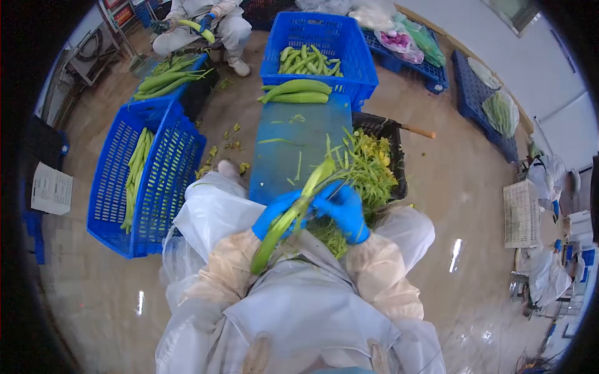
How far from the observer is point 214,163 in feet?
3.014

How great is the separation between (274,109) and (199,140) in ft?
1.689

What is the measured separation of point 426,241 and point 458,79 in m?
1.725

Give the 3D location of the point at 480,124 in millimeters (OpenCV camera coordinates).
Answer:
(1455, -654, 1099)

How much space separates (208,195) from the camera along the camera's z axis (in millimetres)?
398

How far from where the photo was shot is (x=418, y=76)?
3.585 feet

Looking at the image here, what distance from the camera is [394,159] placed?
747mm

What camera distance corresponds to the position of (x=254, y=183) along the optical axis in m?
0.581

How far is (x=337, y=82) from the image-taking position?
666mm

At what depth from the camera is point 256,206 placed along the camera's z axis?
0.471m

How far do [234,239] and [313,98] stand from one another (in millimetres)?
557

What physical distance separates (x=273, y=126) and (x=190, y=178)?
1.834ft

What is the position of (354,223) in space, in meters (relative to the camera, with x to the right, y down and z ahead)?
(0.075, 0.045, 0.355)

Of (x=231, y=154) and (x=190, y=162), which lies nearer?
(x=190, y=162)

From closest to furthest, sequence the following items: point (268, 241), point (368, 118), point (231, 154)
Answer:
1. point (268, 241)
2. point (368, 118)
3. point (231, 154)

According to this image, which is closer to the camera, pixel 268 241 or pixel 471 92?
pixel 268 241

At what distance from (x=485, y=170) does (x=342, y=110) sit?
4.727 ft

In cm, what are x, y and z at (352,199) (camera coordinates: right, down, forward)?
(7.3, 0.1, 36.2)

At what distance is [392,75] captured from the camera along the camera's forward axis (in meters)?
1.136

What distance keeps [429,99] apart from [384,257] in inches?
53.43

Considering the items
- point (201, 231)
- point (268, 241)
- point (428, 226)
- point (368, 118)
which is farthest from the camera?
point (368, 118)

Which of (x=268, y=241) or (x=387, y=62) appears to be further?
(x=387, y=62)

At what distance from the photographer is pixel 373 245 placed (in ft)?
1.168
